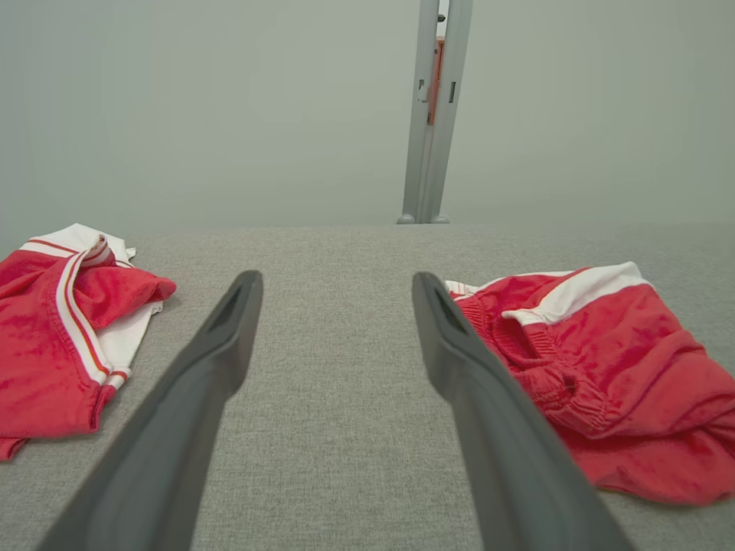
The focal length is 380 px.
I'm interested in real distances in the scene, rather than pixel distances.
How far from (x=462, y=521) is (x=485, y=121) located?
669mm

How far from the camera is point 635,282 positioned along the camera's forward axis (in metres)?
0.28

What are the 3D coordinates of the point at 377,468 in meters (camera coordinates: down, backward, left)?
(0.107, -0.211, -0.006)

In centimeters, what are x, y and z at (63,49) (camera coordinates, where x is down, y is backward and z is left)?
(-38.1, -54.7, 50.8)

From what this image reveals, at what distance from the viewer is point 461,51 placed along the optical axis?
0.63 meters

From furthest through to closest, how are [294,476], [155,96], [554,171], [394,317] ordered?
[554,171]
[155,96]
[394,317]
[294,476]

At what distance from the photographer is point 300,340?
28.5cm

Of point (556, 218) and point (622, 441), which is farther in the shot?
point (556, 218)

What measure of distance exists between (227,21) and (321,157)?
0.27 meters

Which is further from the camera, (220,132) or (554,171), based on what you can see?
(554,171)

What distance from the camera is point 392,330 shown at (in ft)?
0.98

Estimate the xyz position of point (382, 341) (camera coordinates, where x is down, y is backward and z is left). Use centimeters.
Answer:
(5.0, -28.8, -1.1)

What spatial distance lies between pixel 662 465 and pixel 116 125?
0.83 metres

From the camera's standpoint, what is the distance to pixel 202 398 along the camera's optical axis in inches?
2.52

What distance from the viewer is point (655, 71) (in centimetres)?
68.3

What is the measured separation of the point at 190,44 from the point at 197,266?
44.7 cm

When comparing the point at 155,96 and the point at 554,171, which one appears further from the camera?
the point at 554,171

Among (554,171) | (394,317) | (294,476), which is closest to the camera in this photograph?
(294,476)

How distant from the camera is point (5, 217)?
0.69m

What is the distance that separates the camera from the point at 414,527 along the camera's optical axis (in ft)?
0.62

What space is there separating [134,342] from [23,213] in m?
0.70

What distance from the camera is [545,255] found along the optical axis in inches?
16.20

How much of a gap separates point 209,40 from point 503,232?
1.815 feet
